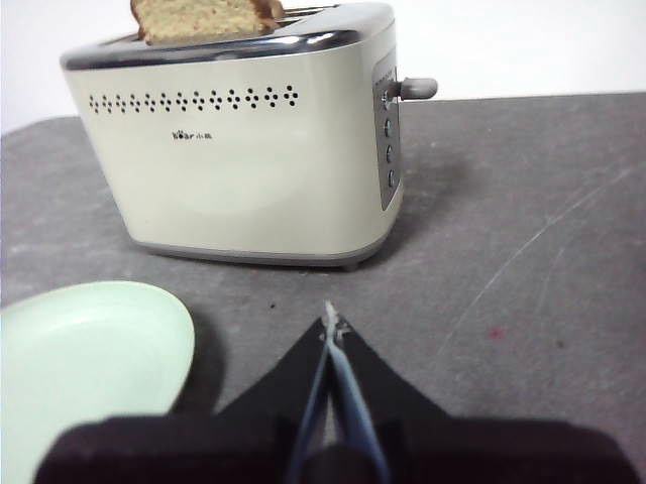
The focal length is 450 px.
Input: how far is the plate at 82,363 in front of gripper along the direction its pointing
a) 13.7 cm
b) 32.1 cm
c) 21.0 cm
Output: a
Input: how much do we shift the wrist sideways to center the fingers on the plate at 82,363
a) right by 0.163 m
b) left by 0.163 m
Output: b
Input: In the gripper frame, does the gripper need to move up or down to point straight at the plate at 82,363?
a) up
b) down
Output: b
